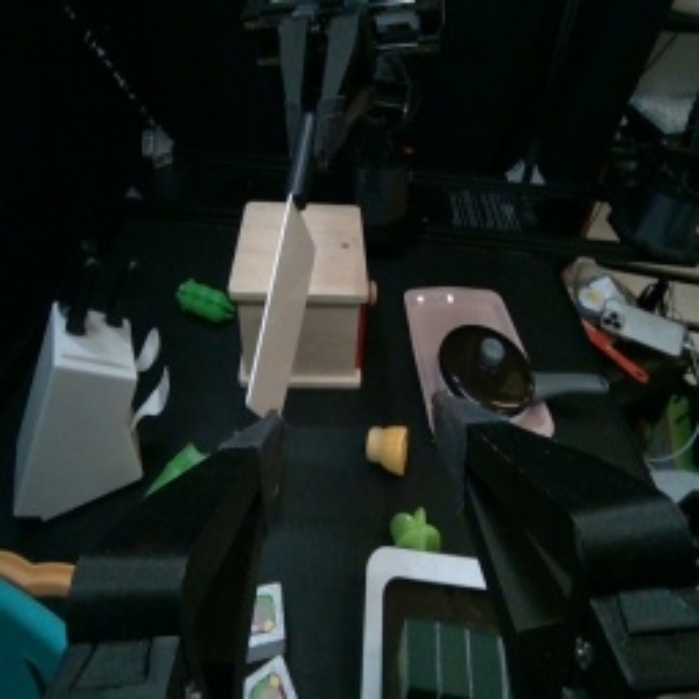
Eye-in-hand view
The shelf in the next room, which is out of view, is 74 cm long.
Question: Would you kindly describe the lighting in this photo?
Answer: The lighting is dim, with much of the background lost in deep shadow.

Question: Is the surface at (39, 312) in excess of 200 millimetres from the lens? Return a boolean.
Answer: True

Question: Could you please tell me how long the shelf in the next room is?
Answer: The shelf in the next room is 74 cm long.

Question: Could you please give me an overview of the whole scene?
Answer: A dark work surface holds what look like toy kitchen items, including a white knife block, a pale wooden box, a lidded pan on a pink tray and several small green and yellow pieces. Black gripper fingers reach in from the bottom, and another mechanical gripper at the top holds a flat, blade-like object. Assorted clutter, including a phone-like object, sits at the right.

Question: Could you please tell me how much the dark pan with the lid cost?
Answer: Sorry, I can't tell its price.

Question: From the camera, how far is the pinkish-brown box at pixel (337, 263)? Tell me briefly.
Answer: It's roughly 404 millimetres from the lens.

